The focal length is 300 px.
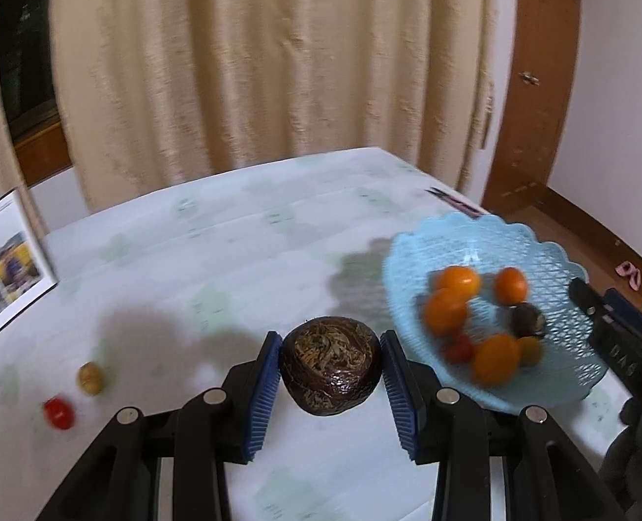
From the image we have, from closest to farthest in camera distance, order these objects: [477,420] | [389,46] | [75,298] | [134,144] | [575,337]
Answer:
[477,420] < [575,337] < [75,298] < [134,144] < [389,46]

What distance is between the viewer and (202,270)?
1.006 ft

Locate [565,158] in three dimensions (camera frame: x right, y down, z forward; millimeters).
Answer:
(1834, -775, 1631)

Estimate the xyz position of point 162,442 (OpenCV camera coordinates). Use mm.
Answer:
(-43, 48, 62)

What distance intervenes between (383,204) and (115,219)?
0.390 m

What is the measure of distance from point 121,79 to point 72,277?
0.407 meters

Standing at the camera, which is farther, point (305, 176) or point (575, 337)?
point (305, 176)

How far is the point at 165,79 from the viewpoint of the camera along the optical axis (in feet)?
1.387

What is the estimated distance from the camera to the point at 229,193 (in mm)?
429

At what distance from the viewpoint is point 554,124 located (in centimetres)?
145.5

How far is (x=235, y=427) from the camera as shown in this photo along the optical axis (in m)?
0.067

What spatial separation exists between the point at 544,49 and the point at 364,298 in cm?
182.8

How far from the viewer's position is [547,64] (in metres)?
1.078

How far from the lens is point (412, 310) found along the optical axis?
24.1cm

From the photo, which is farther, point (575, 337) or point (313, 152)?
point (313, 152)

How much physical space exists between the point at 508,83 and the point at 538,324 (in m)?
1.388

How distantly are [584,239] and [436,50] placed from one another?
1.973m

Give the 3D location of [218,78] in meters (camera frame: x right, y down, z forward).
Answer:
(-0.198, -0.349, 0.481)

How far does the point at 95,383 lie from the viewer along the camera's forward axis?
0.603 ft

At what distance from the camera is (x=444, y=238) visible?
0.284m

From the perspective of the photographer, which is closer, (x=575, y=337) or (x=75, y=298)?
(x=575, y=337)

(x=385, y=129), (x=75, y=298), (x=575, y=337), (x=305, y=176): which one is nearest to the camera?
(x=575, y=337)

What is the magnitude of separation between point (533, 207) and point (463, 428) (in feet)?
8.378
